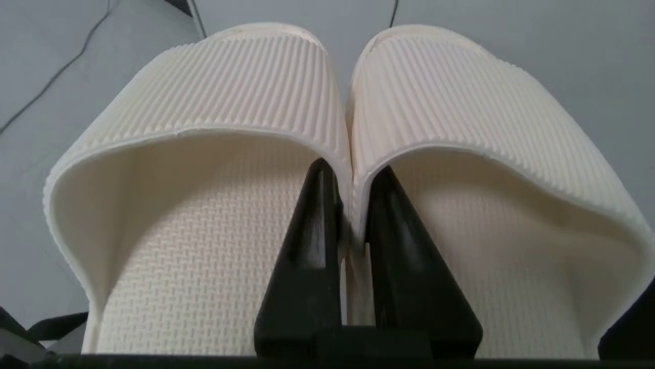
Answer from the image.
1. I want to know how far the surface at (59, 148) is from the surface at (54, 155). (in centimeters) Return JSON.
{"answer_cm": 1.9}
2. How much distance separates the camera from the surface at (59, 148) in centimeters? Return JSON.
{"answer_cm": 75.4}
3. Say the depth of the surface at (54, 155). (in centimeters) Return JSON.
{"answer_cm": 74.9}
